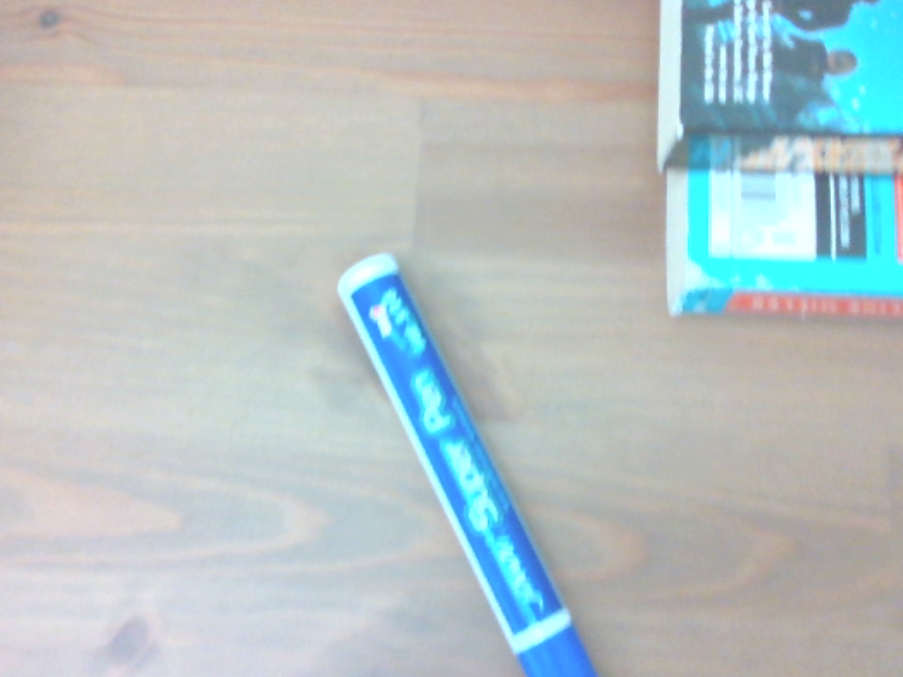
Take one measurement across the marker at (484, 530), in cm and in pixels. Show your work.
Actual size ≈ 1.6 cm
Endpoints: (460, 543), (518, 515)
Size in pixels = √((518 - 460)² + (543 - 515)²) = 64 px
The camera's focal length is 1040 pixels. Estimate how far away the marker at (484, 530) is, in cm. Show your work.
Depth = focal length × actual size / size in pixels = 1040 × 1.6 / 64 = 26.0 cm
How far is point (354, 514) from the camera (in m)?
0.281
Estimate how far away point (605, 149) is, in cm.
30.2
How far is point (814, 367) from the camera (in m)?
0.285
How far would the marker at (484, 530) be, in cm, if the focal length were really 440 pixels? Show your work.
Depth = focal length × actual size / size in pixels = 440 × 1.6 / 64 = 11.0 cm
